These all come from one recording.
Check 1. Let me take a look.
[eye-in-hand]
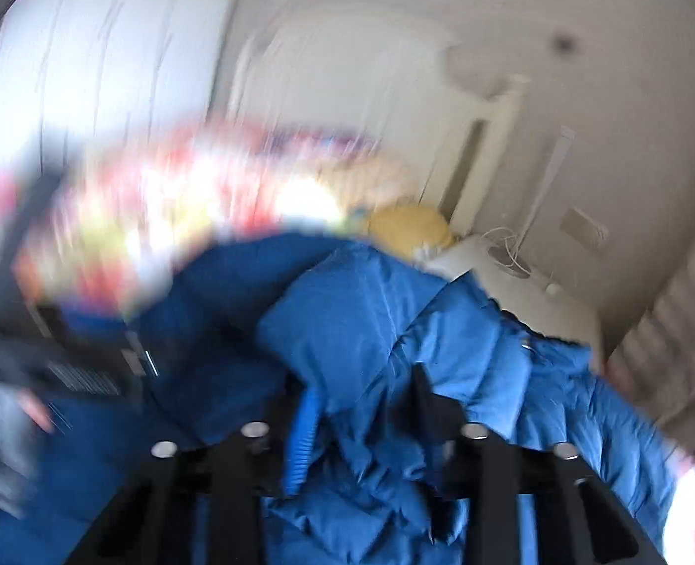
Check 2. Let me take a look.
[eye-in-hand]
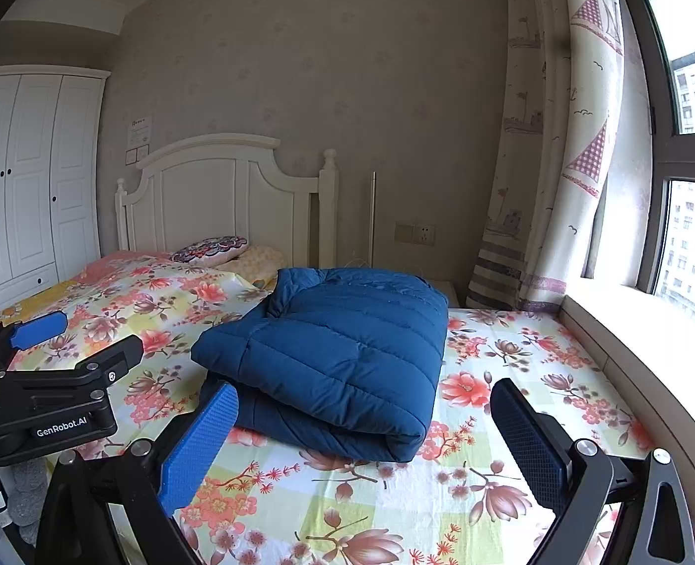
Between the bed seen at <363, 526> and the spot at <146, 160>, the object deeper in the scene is the spot at <146, 160>.
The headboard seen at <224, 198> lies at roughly 56 in from the camera.
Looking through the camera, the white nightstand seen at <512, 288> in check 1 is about 28 in away.
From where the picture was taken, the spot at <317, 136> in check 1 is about 34 in away.
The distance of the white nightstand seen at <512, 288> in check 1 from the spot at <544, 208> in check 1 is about 12 in.
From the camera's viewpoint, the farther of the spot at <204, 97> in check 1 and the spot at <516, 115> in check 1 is the spot at <204, 97> in check 1.
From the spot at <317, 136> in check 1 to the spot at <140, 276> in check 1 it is 30 in.
